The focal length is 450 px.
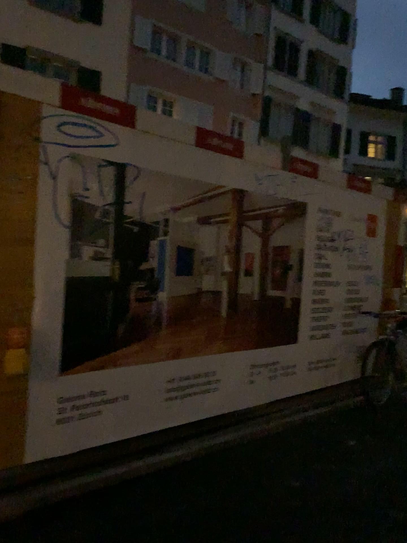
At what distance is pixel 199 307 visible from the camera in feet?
10.8

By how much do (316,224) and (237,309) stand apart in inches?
47.8

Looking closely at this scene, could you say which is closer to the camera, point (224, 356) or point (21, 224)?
point (21, 224)

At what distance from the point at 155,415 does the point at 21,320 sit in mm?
1150

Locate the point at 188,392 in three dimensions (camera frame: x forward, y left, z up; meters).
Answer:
(3.29, 0.10, -0.93)

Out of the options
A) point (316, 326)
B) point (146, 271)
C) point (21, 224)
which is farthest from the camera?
point (316, 326)

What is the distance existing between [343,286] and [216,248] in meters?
1.83

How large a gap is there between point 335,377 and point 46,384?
3.13 meters

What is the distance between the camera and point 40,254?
2.49 m

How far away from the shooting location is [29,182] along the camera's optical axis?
2459 millimetres

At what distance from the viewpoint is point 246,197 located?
3.58 m

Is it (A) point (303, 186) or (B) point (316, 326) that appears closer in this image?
(A) point (303, 186)

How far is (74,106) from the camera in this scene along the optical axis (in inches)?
101

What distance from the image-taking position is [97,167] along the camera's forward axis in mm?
2723

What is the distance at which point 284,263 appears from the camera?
3.95 meters

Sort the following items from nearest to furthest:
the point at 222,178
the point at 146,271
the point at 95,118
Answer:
1. the point at 95,118
2. the point at 146,271
3. the point at 222,178

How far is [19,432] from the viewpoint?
2.48m

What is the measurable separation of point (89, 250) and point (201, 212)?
3.17ft

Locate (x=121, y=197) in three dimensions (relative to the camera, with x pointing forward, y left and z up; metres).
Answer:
(2.84, 0.52, 0.43)

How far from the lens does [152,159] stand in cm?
295

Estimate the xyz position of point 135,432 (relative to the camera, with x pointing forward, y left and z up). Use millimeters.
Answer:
(2951, 439, -1094)

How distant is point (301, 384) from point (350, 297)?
108 centimetres
